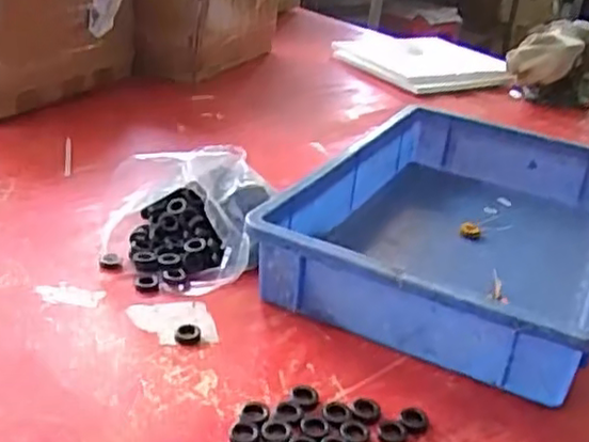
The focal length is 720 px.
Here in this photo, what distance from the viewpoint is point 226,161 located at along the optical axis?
0.718 metres

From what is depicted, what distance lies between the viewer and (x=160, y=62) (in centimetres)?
117.1

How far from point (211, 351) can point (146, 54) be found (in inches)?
28.88

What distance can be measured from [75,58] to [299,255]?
64.5cm

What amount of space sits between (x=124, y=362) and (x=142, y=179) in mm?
196

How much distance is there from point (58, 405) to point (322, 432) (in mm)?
180

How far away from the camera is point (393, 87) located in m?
1.278

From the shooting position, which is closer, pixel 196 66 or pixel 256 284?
pixel 256 284

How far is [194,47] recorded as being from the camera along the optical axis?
3.767 feet

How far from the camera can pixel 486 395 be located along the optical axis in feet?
1.781

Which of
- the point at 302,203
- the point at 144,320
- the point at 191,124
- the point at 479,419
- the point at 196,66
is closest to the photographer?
the point at 479,419

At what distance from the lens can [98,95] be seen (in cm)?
107.1

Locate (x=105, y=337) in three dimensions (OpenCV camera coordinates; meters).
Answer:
(-0.147, 0.091, 0.564)

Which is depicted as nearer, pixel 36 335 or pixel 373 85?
pixel 36 335

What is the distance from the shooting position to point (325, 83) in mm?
1313

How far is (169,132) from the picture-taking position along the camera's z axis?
3.234 ft

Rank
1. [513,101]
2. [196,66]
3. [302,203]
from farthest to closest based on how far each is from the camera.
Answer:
[513,101] > [196,66] > [302,203]

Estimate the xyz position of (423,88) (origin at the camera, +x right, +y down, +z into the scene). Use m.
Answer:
(0.233, -0.241, 1.300)

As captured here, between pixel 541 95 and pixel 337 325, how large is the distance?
33.72 inches

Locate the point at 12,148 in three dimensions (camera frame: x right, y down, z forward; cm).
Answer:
(-34.0, -8.7, 87.6)

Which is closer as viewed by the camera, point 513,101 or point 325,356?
point 325,356

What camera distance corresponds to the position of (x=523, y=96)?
4.234ft

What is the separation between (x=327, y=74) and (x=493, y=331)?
909mm
